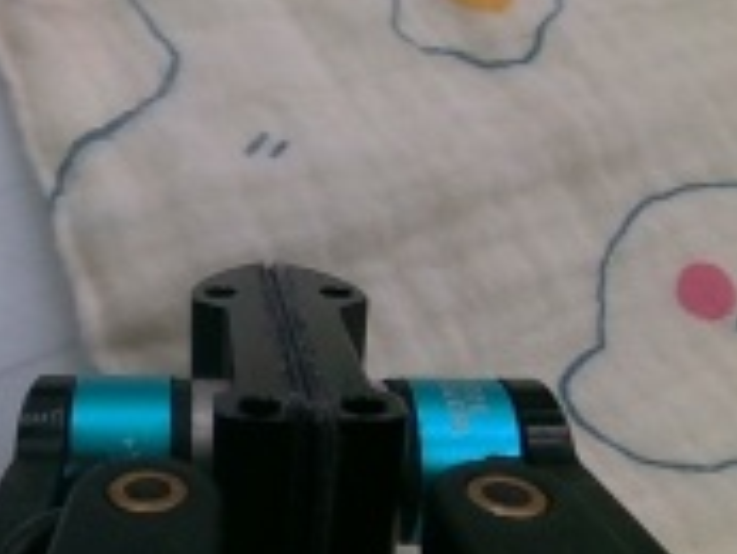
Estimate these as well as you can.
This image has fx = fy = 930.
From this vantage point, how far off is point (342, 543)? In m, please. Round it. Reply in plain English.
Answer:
Relative to the camera, point (342, 543) sits at a depth of 0.08 metres.
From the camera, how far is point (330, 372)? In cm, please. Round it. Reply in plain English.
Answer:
The depth of point (330, 372) is 8 centimetres.
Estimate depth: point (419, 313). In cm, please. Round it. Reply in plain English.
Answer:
The estimated depth of point (419, 313) from the camera is 12 centimetres.
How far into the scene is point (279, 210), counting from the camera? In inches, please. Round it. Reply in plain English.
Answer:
Point (279, 210) appears at a camera distance of 5 inches.
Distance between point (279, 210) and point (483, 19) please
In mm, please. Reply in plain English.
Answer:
Point (279, 210) and point (483, 19) are 49 millimetres apart.
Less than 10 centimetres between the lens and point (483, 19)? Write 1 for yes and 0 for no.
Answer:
0
